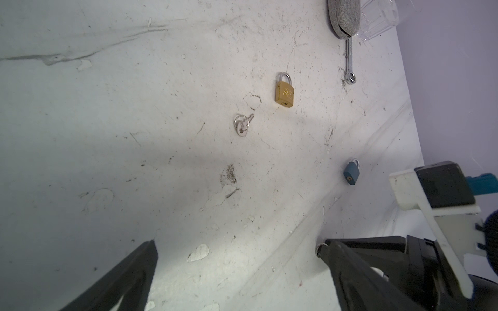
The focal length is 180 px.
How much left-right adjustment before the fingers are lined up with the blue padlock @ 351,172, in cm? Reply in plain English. Maybe 16.9 centimetres to the right.
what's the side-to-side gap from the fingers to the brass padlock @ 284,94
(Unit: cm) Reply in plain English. About 5.3 centimetres to the right, I think.
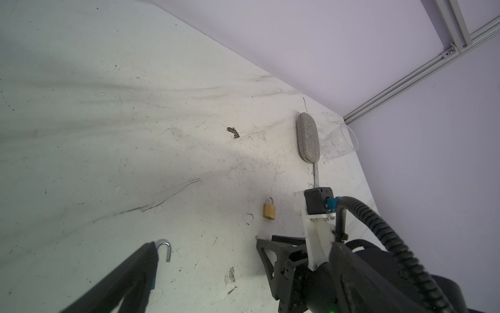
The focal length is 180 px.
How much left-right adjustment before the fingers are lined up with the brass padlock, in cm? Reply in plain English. Maybe 5.0 centimetres to the right.
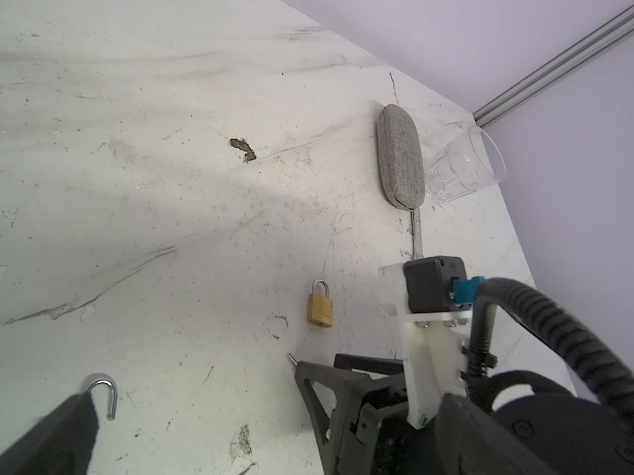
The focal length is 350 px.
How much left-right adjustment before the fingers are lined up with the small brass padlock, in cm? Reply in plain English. Maybe 4.9 centimetres to the right.
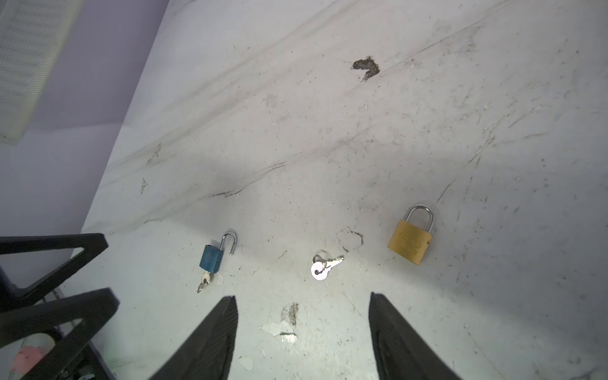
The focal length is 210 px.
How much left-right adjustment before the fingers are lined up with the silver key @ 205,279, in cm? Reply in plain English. Maybe 11.0 centimetres to the left.
